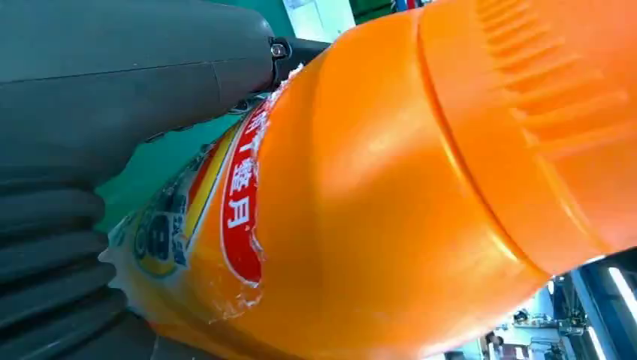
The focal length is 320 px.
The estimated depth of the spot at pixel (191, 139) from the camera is 430 mm.
